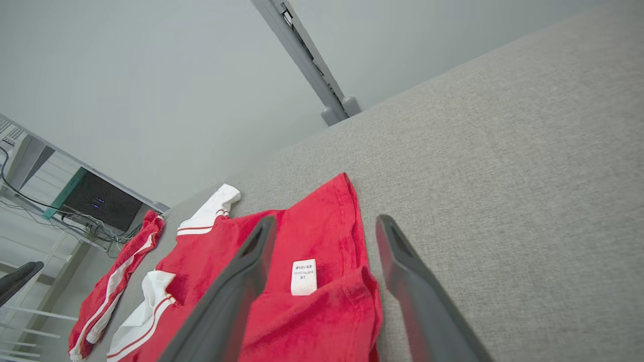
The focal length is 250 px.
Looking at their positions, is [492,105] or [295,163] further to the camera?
[295,163]

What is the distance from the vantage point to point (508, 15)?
490 millimetres

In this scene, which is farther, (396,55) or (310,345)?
(396,55)

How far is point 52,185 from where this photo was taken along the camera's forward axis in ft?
6.878

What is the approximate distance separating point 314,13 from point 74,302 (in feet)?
8.492

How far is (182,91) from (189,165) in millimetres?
321

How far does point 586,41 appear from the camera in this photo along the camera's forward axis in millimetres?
229

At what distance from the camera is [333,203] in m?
0.266

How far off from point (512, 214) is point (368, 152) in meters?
0.166

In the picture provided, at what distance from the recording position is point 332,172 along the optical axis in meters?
0.315

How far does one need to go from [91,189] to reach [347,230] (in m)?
2.096

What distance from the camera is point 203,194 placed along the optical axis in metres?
0.553

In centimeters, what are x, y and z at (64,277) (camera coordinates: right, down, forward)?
(-230.4, 68.5, 212.0)

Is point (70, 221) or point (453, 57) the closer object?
point (453, 57)

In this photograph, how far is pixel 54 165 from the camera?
211.8 cm

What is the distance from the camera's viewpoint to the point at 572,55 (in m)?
0.227

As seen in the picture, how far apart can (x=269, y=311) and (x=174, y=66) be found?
70.6 cm

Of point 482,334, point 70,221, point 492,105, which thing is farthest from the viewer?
point 70,221

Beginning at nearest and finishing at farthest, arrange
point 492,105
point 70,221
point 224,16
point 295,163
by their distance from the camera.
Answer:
point 492,105 → point 295,163 → point 224,16 → point 70,221

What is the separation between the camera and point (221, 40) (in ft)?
1.913

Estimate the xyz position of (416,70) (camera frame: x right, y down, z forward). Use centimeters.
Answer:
(23.0, -31.9, 59.8)

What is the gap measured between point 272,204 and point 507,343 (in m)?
0.283

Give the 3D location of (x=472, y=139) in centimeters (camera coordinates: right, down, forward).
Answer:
(14.1, -5.8, 23.0)
